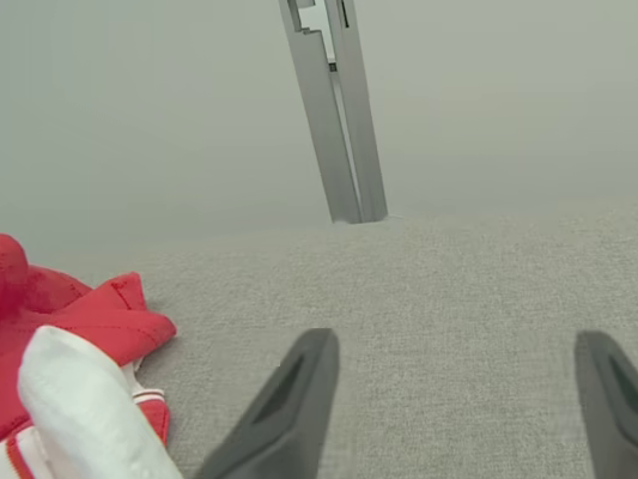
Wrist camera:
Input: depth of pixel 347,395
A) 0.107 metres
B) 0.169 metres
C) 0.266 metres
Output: C
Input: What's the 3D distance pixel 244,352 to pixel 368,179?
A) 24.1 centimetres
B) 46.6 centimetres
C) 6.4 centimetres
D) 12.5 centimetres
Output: B
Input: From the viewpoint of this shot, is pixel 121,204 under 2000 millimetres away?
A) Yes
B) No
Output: A
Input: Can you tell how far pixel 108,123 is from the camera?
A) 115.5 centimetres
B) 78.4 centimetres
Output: B
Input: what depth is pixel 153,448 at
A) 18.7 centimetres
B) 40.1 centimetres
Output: A
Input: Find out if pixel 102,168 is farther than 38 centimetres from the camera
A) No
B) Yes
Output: B
